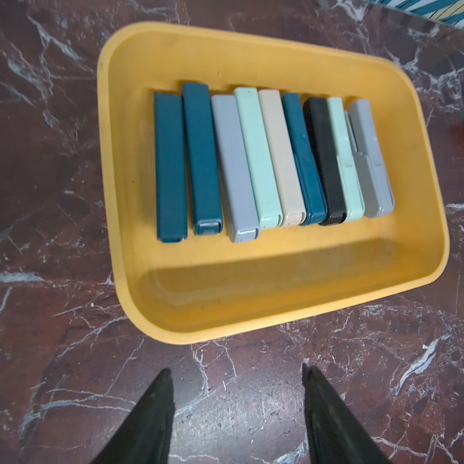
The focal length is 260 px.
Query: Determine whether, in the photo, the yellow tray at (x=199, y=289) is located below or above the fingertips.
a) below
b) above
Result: b) above
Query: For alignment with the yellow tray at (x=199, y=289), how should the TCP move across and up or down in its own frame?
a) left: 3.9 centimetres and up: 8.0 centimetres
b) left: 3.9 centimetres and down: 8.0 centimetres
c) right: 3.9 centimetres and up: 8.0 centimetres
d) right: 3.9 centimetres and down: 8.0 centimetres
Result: b) left: 3.9 centimetres and down: 8.0 centimetres
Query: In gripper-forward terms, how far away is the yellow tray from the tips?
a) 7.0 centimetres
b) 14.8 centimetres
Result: b) 14.8 centimetres
